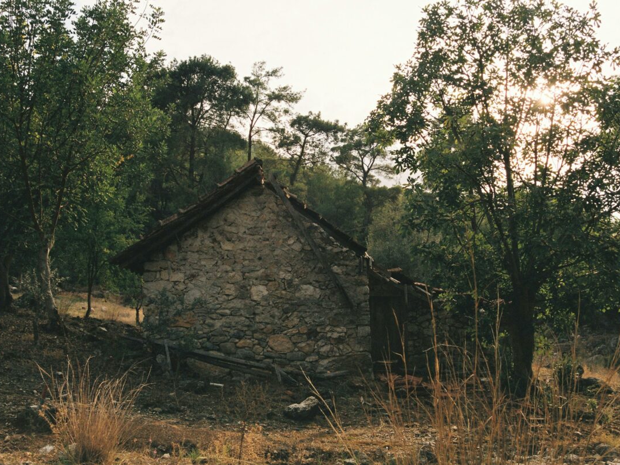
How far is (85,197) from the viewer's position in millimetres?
13769

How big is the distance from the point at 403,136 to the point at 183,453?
25.6 feet

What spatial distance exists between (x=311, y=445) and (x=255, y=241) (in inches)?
196

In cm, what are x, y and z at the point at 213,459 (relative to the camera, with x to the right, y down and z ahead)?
(-101, 238, 560)

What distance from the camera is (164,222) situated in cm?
1062

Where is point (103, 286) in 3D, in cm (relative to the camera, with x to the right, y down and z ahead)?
(-788, 205, 2034)

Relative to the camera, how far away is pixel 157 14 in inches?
488

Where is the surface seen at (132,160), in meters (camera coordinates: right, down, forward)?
(-4.75, -1.92, 14.31)

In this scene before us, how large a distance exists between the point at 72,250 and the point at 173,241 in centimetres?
896

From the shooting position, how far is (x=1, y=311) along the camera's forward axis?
1469cm

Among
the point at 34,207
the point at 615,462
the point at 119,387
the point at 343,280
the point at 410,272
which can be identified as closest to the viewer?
the point at 615,462

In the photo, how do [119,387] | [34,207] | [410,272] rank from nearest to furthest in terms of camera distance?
[119,387], [34,207], [410,272]

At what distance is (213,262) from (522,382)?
649cm

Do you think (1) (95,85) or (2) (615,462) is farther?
(1) (95,85)

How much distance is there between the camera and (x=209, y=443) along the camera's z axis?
20.3 feet

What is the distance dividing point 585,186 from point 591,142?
2.77 feet

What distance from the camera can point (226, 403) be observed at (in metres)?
8.78

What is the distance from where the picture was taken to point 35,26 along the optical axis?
36.7 feet

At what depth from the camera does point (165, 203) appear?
99.4 feet

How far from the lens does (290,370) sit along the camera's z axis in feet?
33.7

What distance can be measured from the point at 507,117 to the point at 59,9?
9594mm

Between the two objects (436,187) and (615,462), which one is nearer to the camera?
(615,462)
